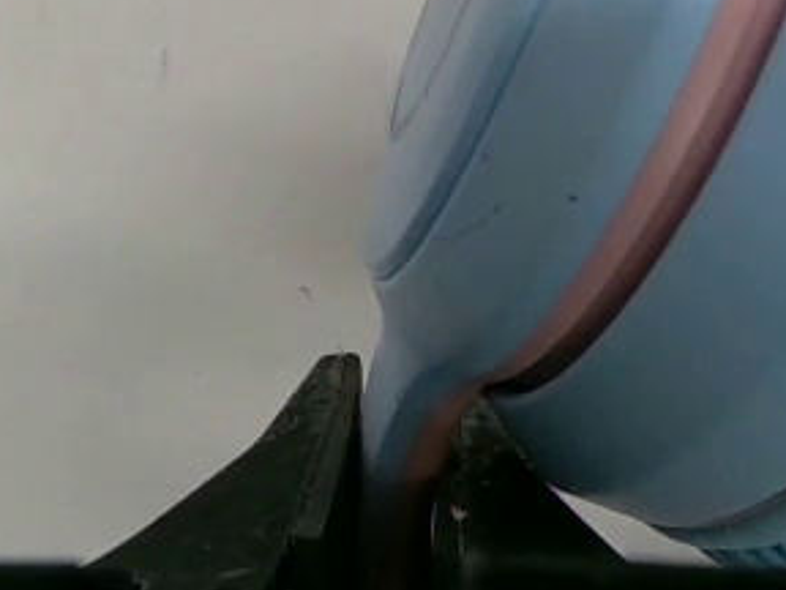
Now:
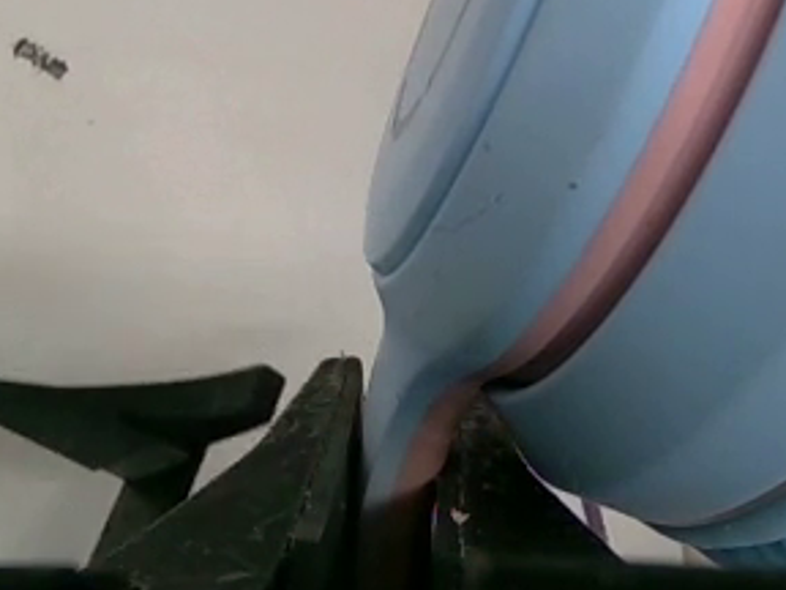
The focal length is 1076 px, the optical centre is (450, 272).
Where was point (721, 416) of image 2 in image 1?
moved
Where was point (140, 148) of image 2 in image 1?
hidden
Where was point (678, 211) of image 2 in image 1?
moved
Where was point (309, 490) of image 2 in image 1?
on the gripper
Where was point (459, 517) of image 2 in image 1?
on the gripper
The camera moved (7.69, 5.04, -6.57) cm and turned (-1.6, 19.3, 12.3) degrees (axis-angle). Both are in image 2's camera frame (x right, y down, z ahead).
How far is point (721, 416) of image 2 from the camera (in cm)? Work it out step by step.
Match in image 1: it moved, so can't triangulate
Depth ≈ 9.0 cm
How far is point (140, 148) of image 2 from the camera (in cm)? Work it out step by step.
Match in image 1: hidden, so can't triangulate
Depth ≈ 56.8 cm
